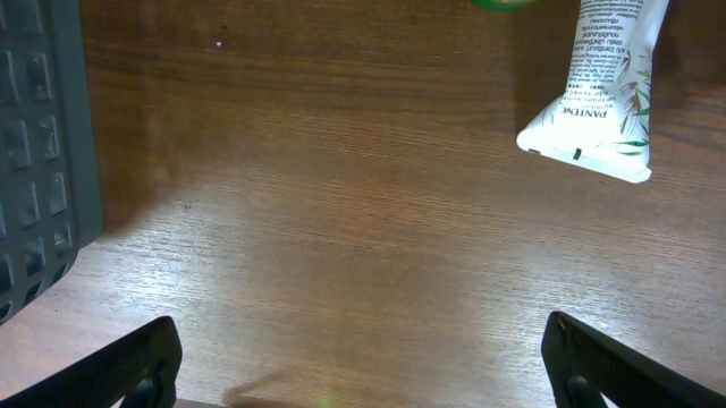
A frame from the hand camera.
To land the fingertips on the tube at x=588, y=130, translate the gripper 0.13m to the right, 0.02m up and 0.13m forward.
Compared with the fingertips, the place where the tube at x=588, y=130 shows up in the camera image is higher.
